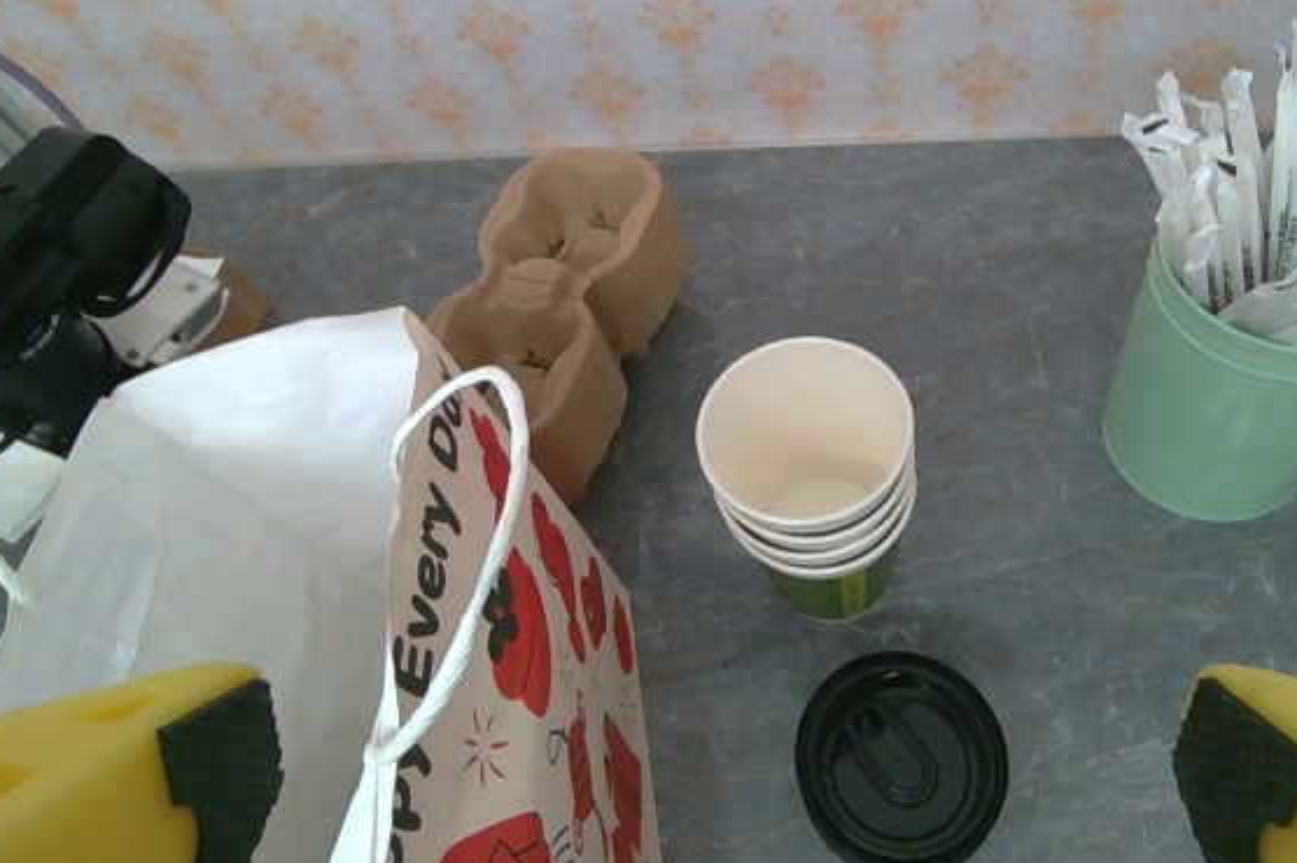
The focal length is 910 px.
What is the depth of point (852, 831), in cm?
38.8
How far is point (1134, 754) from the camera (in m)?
0.43
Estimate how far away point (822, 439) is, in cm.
44.4
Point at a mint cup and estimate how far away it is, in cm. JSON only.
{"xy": [1228, 428], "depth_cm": 41.3}
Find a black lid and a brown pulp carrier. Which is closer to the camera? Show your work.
Black lid: at (901, 763), depth ≈ 40.4 cm
Brown pulp carrier: at (563, 267), depth ≈ 51.9 cm
Compare the depths: 40.4 < 51.9
Answer: black lid
